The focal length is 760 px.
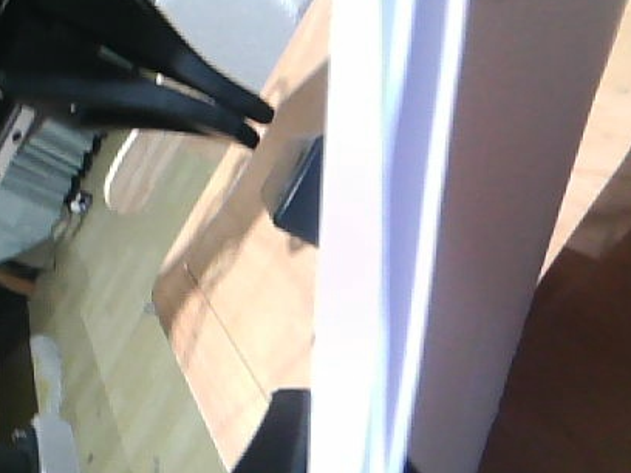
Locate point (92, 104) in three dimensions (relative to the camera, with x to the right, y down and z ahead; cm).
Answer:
(-6.9, -4.1, 23.8)

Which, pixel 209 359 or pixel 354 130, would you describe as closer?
pixel 354 130

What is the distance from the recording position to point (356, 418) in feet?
0.26

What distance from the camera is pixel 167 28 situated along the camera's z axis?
228 mm

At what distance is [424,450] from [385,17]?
0.12m

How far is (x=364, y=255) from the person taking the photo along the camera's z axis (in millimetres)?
77

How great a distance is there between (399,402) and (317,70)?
400 millimetres

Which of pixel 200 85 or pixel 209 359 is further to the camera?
pixel 209 359

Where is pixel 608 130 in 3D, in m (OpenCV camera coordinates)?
(0.095, -0.034, 0.249)

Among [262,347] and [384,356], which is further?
[262,347]

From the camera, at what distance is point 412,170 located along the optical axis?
0.07 m

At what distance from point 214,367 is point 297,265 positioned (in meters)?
0.07

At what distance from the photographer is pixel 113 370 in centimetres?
204.1

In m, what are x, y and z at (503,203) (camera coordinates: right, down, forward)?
(0.040, -0.007, 0.163)

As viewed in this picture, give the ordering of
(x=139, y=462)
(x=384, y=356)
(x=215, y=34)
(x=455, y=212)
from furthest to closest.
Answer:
1. (x=139, y=462)
2. (x=215, y=34)
3. (x=455, y=212)
4. (x=384, y=356)

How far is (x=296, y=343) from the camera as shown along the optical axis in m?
0.35

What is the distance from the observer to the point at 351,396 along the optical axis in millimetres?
78

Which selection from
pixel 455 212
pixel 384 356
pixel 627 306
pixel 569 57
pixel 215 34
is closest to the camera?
pixel 384 356

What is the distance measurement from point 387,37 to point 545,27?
0.09m

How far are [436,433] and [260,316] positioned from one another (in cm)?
20.4

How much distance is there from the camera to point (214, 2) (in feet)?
2.58

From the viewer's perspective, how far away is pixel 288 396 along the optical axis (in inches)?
4.41

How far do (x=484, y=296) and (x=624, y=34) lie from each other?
0.13m
